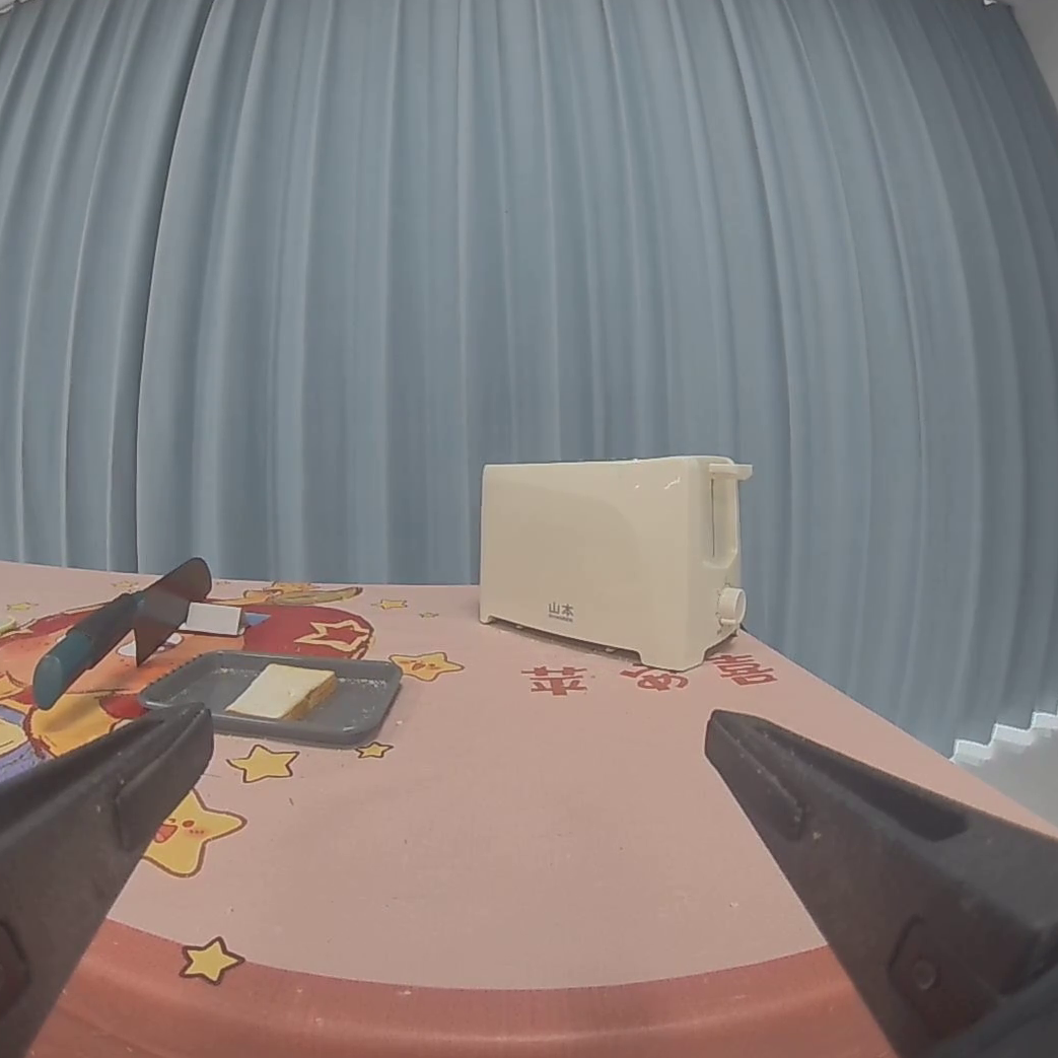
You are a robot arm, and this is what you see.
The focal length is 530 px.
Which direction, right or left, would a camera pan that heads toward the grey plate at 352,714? left
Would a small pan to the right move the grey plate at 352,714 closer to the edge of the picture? yes
